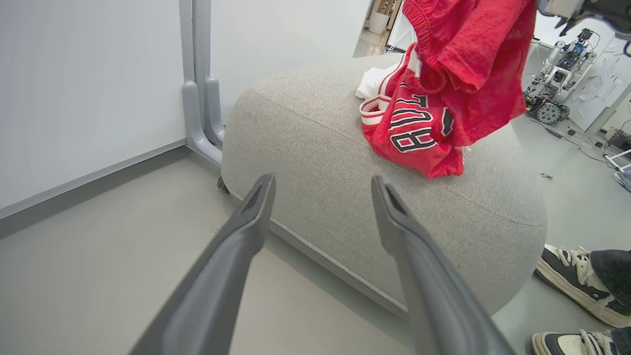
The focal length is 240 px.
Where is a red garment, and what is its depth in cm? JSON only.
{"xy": [456, 74], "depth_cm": 25.6}
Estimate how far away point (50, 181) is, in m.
0.427
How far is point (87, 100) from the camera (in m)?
0.423
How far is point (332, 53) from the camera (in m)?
1.154
